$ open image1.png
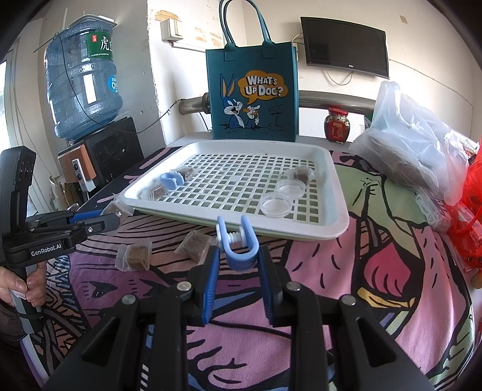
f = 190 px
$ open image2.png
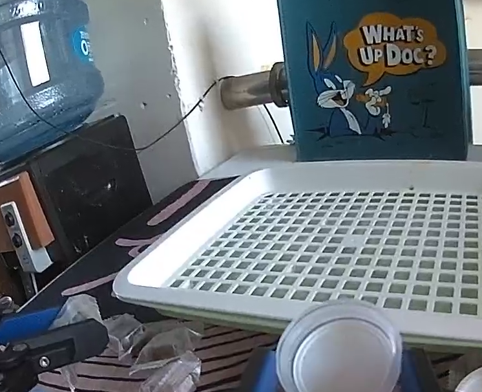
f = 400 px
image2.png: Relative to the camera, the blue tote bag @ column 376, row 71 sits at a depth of 51.1cm.
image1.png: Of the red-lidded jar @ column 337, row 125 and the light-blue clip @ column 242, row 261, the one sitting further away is the red-lidded jar.
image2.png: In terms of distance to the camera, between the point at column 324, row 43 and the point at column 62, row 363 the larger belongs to the point at column 324, row 43.
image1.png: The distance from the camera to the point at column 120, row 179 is 38.5cm.
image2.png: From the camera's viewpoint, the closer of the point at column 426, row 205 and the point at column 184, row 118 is the point at column 426, row 205.
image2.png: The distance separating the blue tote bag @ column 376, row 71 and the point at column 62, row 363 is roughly 50.6cm.
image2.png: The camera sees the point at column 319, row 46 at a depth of 53.8cm.
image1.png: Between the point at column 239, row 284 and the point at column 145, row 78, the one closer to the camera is the point at column 239, row 284.
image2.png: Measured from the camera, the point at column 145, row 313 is 31.0cm away.
